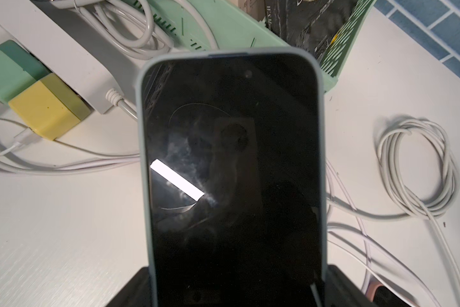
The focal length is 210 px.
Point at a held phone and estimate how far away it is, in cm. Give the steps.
Position in the image: (233, 174)
Opposite edges: (144, 197), (324, 184)
Apparent size = sqrt((324 - 144)^2 + (197 - 184)^2) = 180 px
Actual size ≈ 6.7 cm
Depth = focal length * actual size / apparent size = 210 * 6.7 / 180 = 7.8 cm
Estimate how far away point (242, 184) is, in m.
0.08
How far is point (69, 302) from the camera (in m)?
0.18
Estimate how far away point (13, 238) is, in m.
0.18
